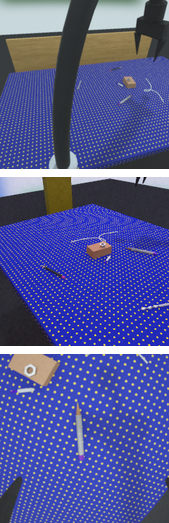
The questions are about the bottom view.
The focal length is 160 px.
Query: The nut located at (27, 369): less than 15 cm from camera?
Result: No
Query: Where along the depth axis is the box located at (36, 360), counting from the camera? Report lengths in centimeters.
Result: Around 23.9 cm
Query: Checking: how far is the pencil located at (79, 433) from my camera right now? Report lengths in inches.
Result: Around 12.0 in
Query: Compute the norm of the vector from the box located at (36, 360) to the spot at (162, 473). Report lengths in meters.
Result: Around 0.368 m
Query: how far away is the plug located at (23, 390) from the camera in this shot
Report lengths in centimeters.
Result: Around 28.0 cm
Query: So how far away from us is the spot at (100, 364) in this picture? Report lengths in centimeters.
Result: Around 27.0 cm
